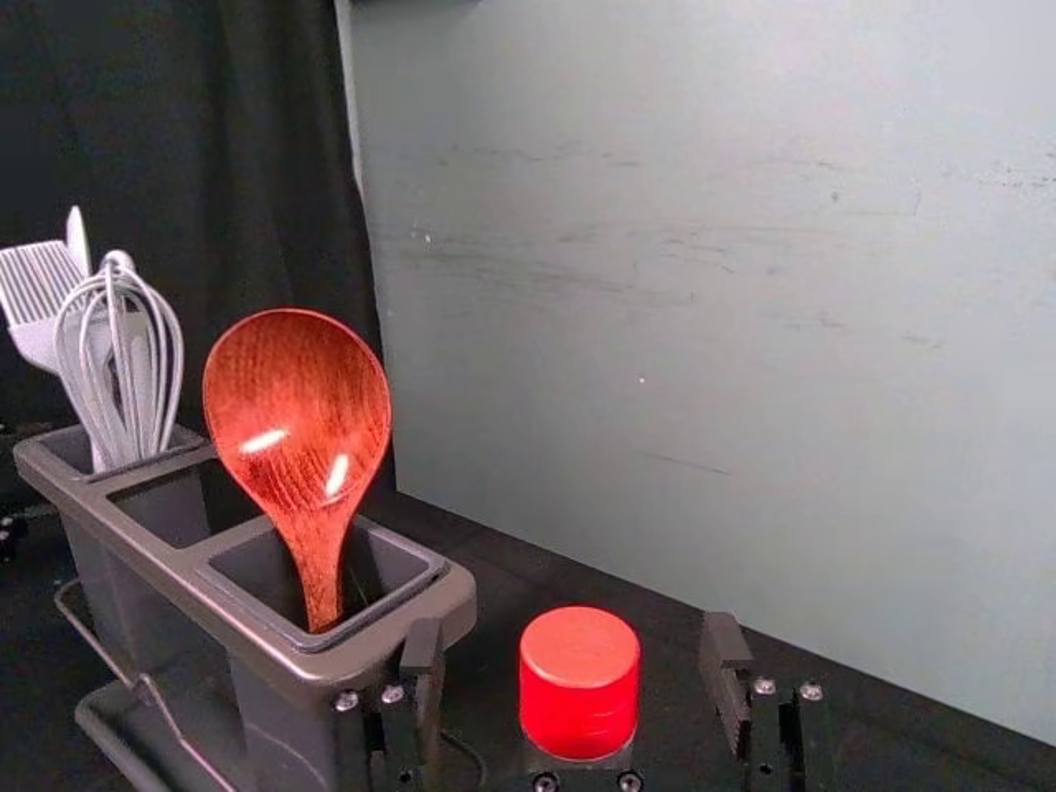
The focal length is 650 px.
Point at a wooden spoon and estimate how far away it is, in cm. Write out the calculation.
Location: (301, 411)
Opposite edges: (247, 494), (392, 418)
Span in the image = √((392 - 247)² + (494 - 418)²) = 164 px
Actual span ≈ 5.4 cm
Distance = focal length · actual span / span in the image = 650 · 5.4 / 164 = 21.4 cm
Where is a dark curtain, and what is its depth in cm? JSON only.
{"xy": [182, 132], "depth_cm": 77.2}
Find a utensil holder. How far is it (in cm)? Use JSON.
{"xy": [159, 550], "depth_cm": 20.9}
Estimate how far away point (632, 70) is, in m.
0.646
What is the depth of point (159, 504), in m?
0.267
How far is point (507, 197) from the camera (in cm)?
77.6
